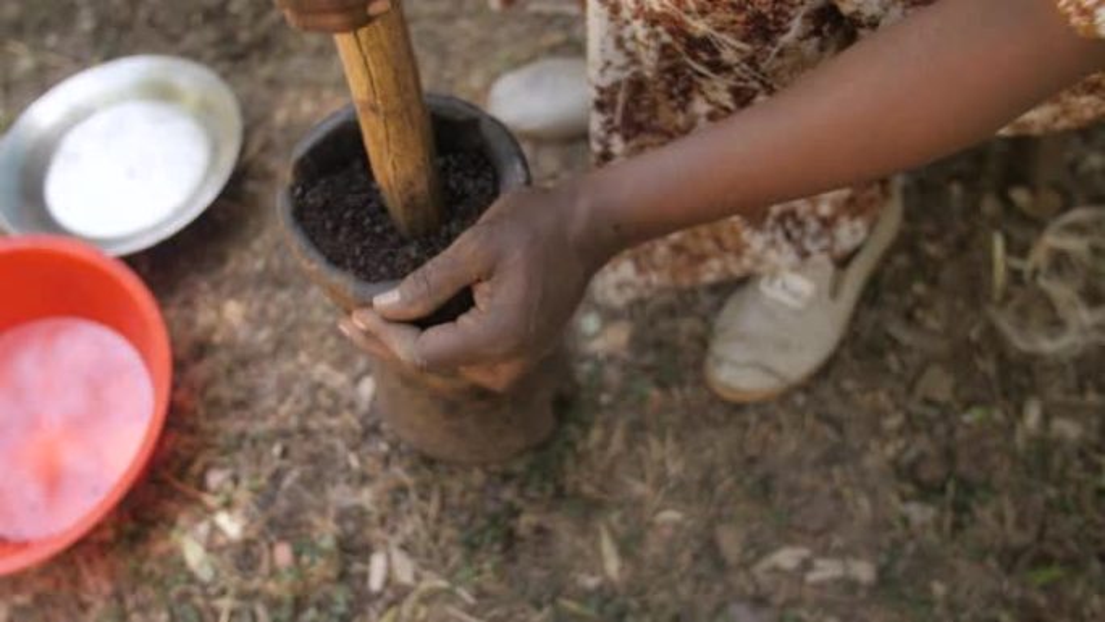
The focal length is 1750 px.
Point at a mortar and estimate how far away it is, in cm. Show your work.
Location: (399, 386)
Endpoints: (351, 105), (483, 461)
Span in the image = √((483 − 351)² + (461 − 105)²) = 380 px
Actual span ≈ 26.4 cm
Distance from the camera = focal length × actual span / span in the image = 1750 × 26.4 / 380 = 121.6 cm
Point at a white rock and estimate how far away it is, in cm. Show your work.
Location: (543, 99)
Endpoints: (488, 102), (590, 97)
Span in the image = √((590 − 488)² + (102 − 97)²) = 102 px
Actual span ≈ 8.5 cm
Distance from the camera = focal length × actual span / span in the image = 1750 × 8.5 / 102 = 145.8 cm
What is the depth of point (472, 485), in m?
1.324
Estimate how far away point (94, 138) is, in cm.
148.1
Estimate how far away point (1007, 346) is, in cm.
136.0
